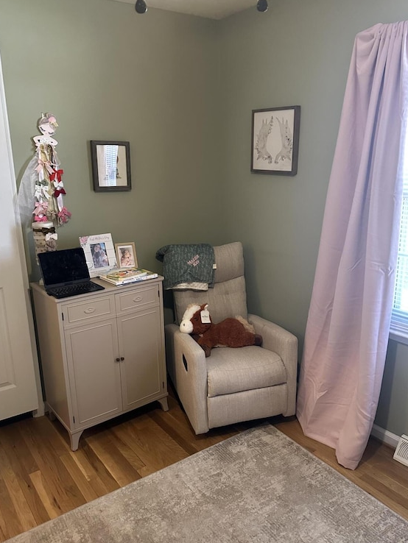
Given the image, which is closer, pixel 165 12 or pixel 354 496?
pixel 354 496

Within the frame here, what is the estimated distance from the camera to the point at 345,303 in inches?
93.1

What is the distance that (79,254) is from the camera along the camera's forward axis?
261cm

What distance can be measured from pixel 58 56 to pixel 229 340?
6.35 ft

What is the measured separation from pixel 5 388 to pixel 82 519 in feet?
3.29

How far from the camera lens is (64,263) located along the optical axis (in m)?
2.55

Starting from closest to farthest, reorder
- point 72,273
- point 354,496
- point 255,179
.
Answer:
point 354,496
point 72,273
point 255,179

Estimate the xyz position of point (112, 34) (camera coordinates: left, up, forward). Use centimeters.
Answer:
(56, 143, 273)

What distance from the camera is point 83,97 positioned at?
2.69 meters

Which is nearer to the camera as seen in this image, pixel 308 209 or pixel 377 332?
pixel 377 332

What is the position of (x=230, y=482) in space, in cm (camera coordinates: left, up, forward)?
(-13, -106, 223)

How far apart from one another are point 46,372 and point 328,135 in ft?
7.14

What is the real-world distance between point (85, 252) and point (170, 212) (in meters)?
0.73

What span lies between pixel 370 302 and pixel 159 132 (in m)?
1.77

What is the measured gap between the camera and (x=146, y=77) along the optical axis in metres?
2.92

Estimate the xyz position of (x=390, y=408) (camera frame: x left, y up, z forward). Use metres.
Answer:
(-1.03, -0.76, 2.47)

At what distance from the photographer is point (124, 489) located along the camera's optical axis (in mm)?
2196

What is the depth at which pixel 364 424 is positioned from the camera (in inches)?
90.0

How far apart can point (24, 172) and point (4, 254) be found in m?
0.48

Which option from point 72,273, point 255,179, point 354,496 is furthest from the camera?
point 255,179

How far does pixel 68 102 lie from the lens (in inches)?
104

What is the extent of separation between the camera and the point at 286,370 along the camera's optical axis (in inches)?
103
